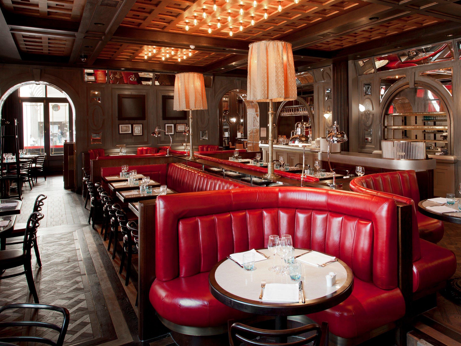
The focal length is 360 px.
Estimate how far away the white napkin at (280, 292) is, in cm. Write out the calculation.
Edge pixels: (263, 293), (299, 293)
Actual size ≈ 19.1 cm
Size in the image = 299 - 263 = 36 px
Depth = focal length × actual size / size in the image = 360 × 19.1 / 36 = 191.0 cm
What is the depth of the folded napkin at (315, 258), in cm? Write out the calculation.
Edge pixels: (295, 259), (335, 257)
Actual size ≈ 27.1 cm
Size in the image = √((335 - 295)² + (259 - 257)²) = 40 px
Depth = focal length × actual size / size in the image = 360 × 27.1 / 40 = 243.9 cm
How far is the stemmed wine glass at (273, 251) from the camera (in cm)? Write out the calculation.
Edge pixels: (273, 234), (271, 270)
Actual size ≈ 22.7 cm
Size in the image = √((273 - 271)² + (270 - 234)²) = 36 px
Depth = focal length × actual size / size in the image = 360 × 22.7 / 36 = 227.0 cm
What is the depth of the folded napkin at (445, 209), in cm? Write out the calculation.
Edge pixels: (426, 206), (460, 212)
Actual size ≈ 33.7 cm
Size in the image = √((460 - 426)² + (212 - 206)²) = 35 px
Depth = focal length × actual size / size in the image = 360 × 33.7 / 35 = 346.6 cm
